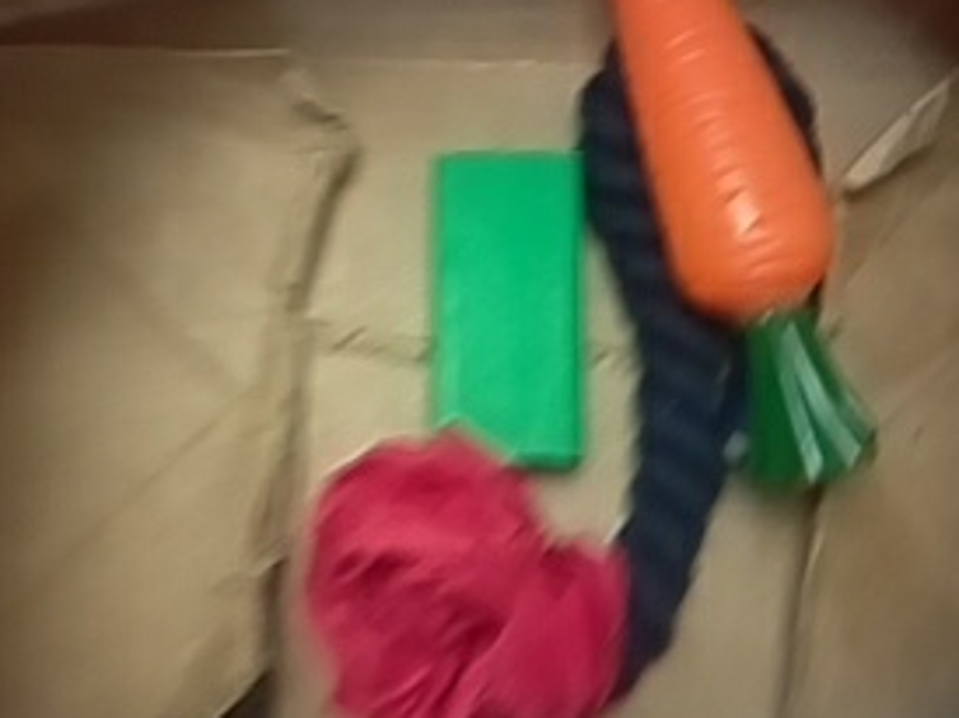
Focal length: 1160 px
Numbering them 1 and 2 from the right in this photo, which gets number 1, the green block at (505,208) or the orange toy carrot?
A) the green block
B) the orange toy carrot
B
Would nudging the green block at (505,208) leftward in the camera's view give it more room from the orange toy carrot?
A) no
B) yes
B
